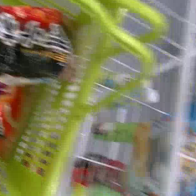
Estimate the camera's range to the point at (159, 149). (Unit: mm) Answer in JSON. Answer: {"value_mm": 468}
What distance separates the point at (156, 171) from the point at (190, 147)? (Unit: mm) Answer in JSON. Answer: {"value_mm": 76}
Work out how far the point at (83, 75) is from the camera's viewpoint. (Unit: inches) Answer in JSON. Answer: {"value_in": 13.4}
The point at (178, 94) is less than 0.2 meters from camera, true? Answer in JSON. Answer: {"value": false}
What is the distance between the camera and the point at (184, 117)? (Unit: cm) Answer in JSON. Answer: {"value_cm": 25.8}
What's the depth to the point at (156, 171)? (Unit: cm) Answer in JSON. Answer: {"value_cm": 44.9}
